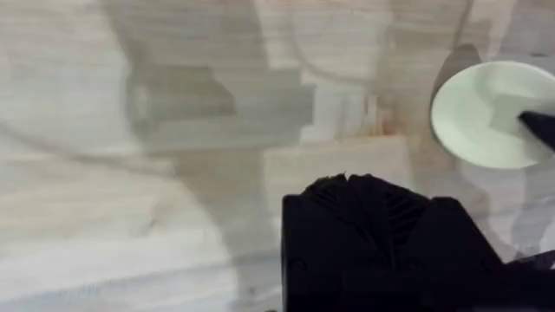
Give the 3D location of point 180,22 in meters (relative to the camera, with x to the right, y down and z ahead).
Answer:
(-0.066, -0.095, 0.220)

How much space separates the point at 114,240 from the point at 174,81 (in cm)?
15.8

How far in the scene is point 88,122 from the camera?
0.231 m

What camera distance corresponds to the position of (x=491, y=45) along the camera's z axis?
1.079 feet

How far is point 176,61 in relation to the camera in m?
0.231

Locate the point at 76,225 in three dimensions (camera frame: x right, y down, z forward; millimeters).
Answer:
(-168, 56, 267)

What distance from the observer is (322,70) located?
10.85 inches

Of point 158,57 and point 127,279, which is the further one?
point 127,279

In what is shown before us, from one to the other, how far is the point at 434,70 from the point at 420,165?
117 millimetres

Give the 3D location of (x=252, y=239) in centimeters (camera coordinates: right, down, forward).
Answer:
(-2.4, 8.8, 34.5)

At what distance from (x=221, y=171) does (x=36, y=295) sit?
0.203 metres

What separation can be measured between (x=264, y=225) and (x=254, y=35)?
194 millimetres

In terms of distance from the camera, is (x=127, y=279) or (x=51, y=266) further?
(x=127, y=279)

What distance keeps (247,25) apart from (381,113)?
0.164 meters

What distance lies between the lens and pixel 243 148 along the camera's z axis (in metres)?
0.286

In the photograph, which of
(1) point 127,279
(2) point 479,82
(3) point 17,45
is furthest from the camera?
(2) point 479,82

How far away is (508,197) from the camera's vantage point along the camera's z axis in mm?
487

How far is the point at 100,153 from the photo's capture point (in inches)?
9.63

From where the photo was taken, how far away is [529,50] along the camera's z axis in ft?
1.154

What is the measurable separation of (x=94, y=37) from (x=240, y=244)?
0.234 m

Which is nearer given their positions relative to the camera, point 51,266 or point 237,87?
point 237,87

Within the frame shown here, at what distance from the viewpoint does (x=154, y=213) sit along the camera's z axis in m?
0.287

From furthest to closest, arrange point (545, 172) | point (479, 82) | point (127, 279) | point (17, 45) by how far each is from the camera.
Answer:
point (545, 172) > point (479, 82) > point (127, 279) > point (17, 45)
